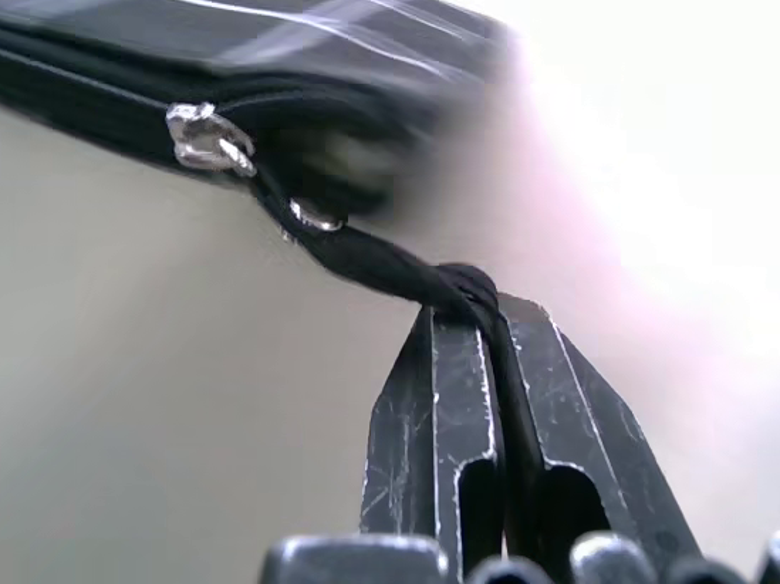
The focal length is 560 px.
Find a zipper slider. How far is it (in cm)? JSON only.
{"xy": [209, 142], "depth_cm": 9.0}
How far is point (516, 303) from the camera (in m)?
0.078
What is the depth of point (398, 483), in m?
0.057
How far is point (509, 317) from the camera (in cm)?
7.5
